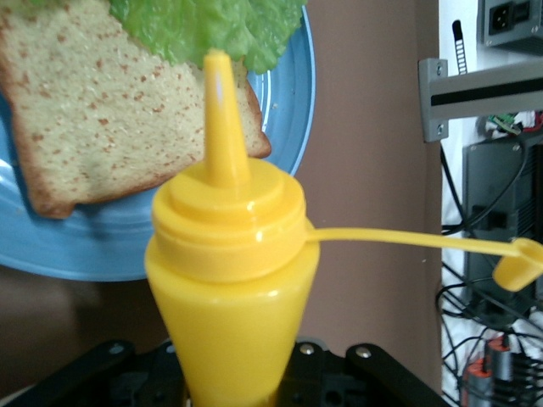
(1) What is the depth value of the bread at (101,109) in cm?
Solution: 13.5
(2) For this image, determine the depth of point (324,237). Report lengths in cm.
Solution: 8.8
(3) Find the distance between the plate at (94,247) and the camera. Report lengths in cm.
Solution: 14.4
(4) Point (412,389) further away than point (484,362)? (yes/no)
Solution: No.
